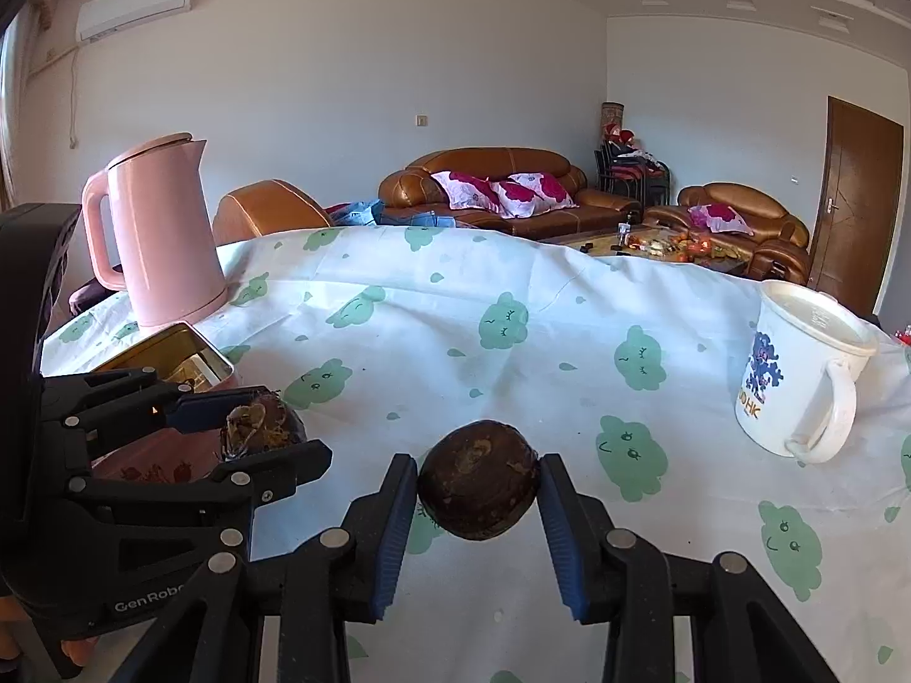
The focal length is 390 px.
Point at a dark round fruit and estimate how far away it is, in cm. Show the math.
Position in the image: (477, 480)
Endpoints: (433, 518), (526, 441)
Size in pixels = sqrt((526 - 433)^2 + (518 - 441)^2) = 121 px
Actual size ≈ 3.7 cm
Depth = focal length * actual size / size in pixels = 390 * 3.7 / 121 = 11.9 cm
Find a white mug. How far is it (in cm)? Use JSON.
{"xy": [795, 404], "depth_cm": 17.6}
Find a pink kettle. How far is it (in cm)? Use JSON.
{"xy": [174, 279], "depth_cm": 33.9}
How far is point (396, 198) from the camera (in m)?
2.366
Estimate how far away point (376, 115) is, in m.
2.272
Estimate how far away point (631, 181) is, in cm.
332.7
